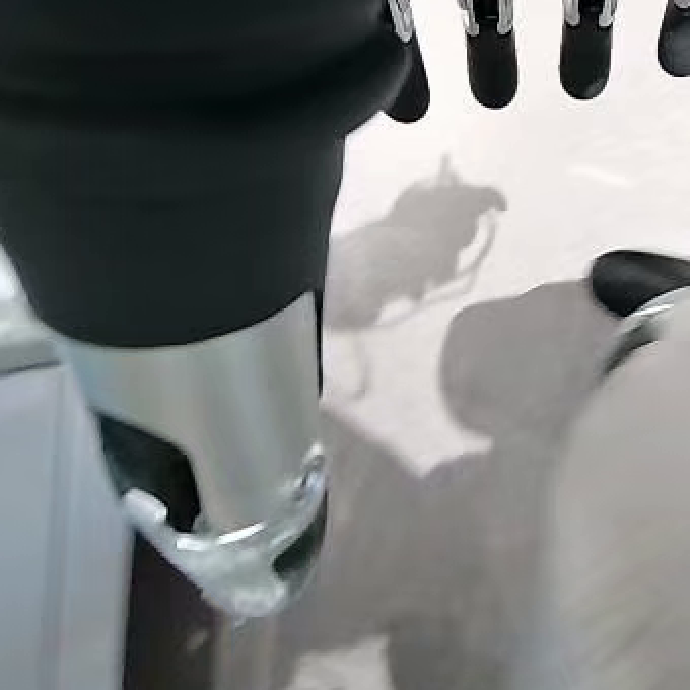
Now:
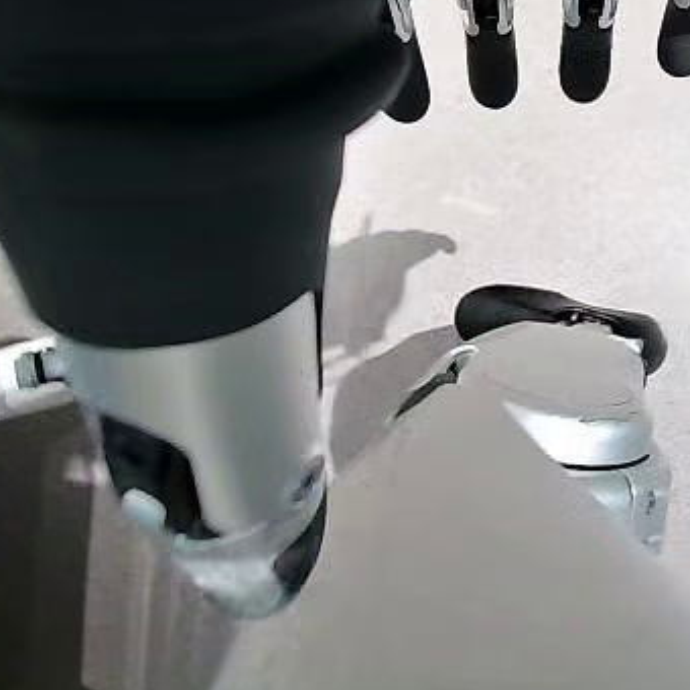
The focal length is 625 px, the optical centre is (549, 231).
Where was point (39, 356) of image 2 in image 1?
hidden
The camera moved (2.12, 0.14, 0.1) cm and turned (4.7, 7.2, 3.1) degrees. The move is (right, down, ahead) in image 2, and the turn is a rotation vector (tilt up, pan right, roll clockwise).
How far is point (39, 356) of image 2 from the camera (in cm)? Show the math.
Same point in image 1: hidden, so can't triangulate
Depth by eye ≈ 61.6 cm
